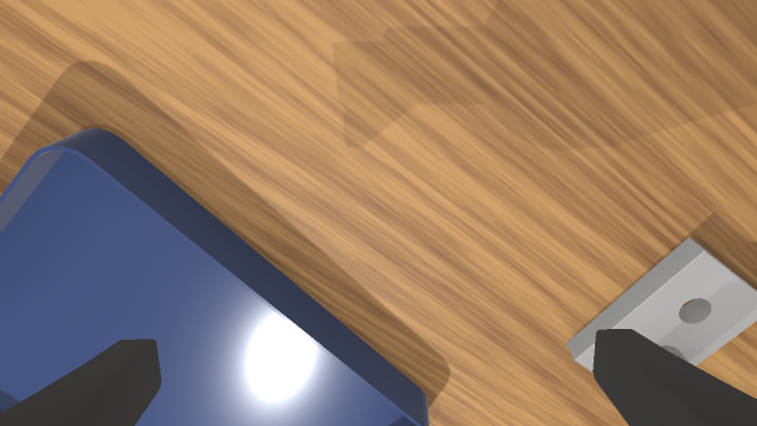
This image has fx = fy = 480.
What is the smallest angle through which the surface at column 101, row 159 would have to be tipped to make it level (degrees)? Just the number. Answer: 89
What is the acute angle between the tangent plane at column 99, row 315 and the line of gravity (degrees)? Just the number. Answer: 90
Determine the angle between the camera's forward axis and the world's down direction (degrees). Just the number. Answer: 25
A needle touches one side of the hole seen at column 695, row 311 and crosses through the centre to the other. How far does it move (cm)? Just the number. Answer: 1.5
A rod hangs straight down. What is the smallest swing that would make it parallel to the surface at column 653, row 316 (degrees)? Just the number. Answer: 90
